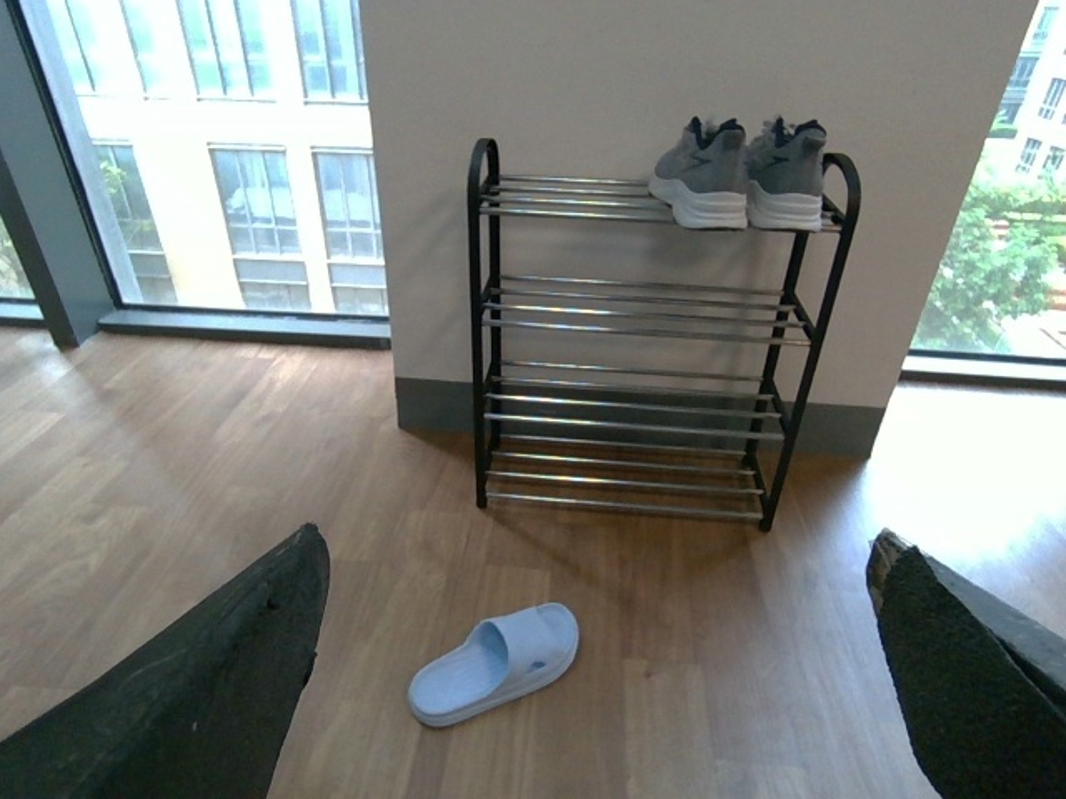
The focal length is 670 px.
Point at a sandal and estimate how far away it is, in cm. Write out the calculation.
Location: (497, 661)
Edge pixels: (407, 698), (578, 627)
Size in the image = sqrt((578 - 407)**2 + (698 - 627)**2) = 185 px
Real size ~ 22.2 cm
Distance = focal length * real size / size in the image = 670 * 22.2 / 185 = 80.4 cm
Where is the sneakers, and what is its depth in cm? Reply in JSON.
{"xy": [743, 172], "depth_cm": 72.9}
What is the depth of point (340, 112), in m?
1.437
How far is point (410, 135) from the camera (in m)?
1.006
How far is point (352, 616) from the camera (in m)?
0.881
